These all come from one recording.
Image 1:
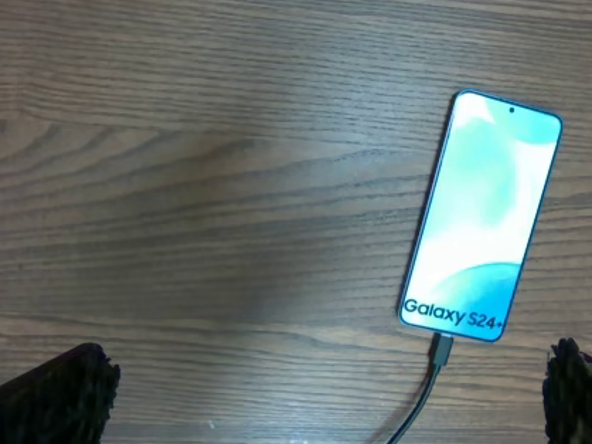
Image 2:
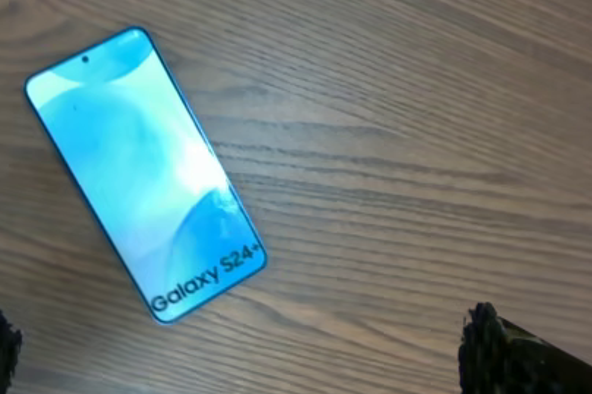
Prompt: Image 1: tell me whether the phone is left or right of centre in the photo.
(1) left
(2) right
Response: (2)

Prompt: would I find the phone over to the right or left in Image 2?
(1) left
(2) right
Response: (1)

